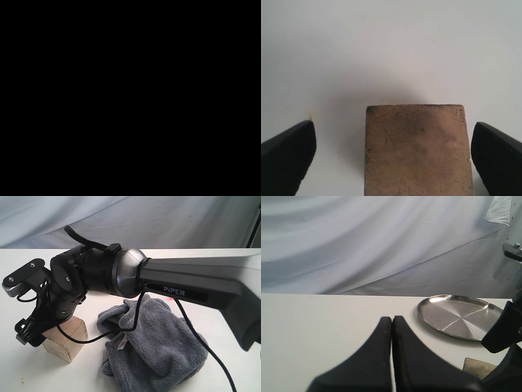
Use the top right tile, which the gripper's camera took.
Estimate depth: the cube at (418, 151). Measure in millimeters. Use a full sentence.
Measured from the camera, the cube at (418, 151) is 149 mm away.

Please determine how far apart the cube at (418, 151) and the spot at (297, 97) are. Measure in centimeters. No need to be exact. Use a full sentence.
A straight line from the cube at (418, 151) to the spot at (297, 97) would be 16 cm long.

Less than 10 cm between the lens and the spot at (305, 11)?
No.

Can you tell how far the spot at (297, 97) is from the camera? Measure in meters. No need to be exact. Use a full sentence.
The spot at (297, 97) lies at roughly 0.24 m from the camera.

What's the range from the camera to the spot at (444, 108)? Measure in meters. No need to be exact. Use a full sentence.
From the viewpoint of this photo, the spot at (444, 108) is 0.16 m away.

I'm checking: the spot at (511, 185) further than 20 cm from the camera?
No.

